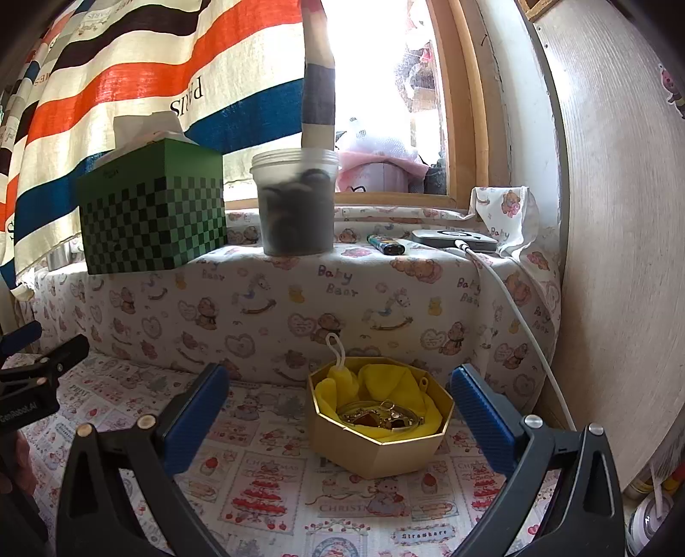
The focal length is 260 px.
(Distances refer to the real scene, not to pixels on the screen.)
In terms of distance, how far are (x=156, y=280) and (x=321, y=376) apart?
0.214 meters

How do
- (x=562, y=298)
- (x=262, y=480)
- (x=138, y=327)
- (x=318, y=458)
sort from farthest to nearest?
(x=138, y=327) > (x=562, y=298) > (x=318, y=458) > (x=262, y=480)

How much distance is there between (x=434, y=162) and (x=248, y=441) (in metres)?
0.470

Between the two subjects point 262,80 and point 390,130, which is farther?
point 390,130

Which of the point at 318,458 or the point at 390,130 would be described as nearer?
the point at 318,458

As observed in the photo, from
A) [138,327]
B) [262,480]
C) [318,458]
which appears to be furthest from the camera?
[138,327]

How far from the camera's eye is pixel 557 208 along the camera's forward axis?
0.722 ft

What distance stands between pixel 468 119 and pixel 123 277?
546mm

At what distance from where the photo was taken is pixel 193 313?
25.5 cm

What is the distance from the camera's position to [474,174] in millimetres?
352

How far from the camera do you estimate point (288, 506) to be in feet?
0.415

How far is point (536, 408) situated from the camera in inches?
8.83

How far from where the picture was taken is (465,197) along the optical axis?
1.194 feet

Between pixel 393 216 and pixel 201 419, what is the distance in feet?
1.031

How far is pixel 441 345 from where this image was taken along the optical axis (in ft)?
0.815

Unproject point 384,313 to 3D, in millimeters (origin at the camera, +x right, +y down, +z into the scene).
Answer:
(39, 32, 239)

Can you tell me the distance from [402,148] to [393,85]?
134 millimetres

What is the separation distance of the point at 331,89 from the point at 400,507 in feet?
1.182

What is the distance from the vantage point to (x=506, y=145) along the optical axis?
296 millimetres

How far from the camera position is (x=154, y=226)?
20.8 centimetres

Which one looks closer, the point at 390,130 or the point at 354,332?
the point at 354,332

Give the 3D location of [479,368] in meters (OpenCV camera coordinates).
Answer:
(0.140, 0.090, 0.230)

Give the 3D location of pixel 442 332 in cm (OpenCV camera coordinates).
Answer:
(10.0, 5.4, 24.6)
